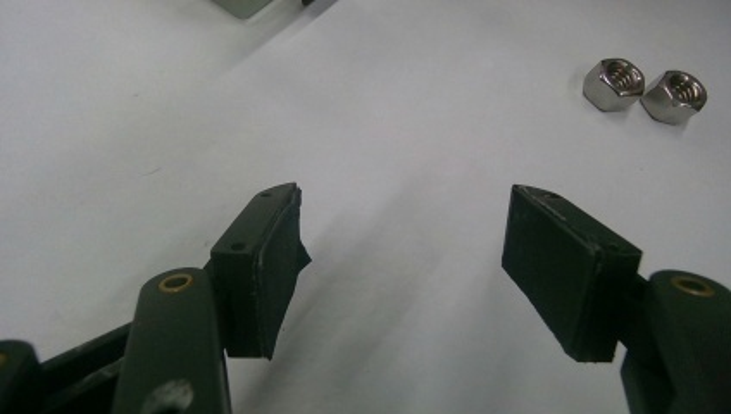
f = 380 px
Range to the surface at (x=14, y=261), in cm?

11.5

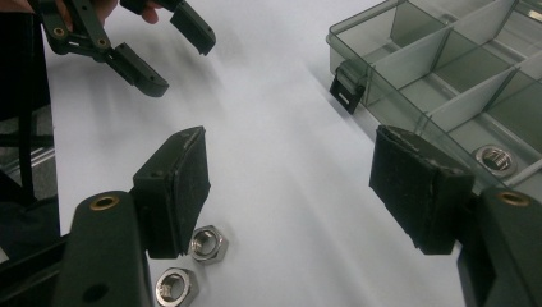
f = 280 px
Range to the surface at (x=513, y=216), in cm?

6.2

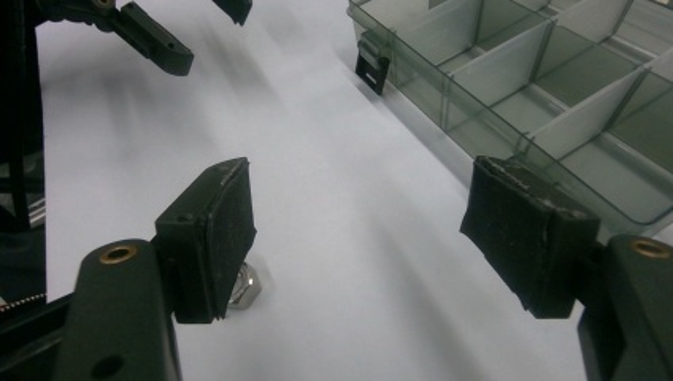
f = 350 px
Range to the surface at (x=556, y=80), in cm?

18.7

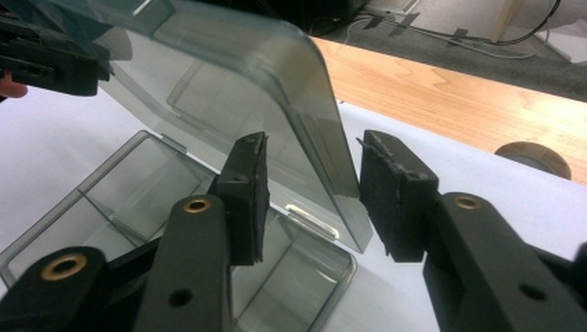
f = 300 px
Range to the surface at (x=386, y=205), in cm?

8.7

